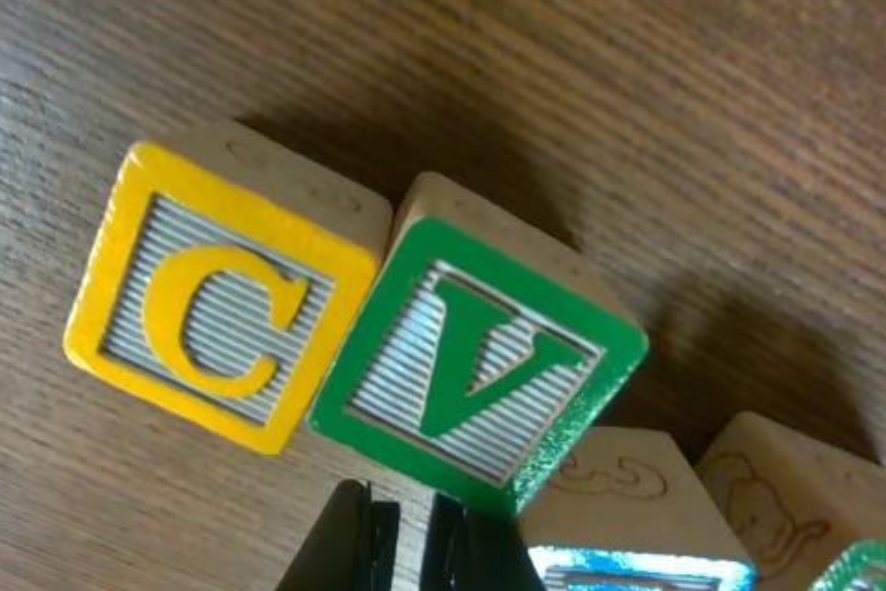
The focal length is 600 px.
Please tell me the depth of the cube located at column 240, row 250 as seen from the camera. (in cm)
about 7 centimeters
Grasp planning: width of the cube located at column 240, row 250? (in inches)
about 1 inch
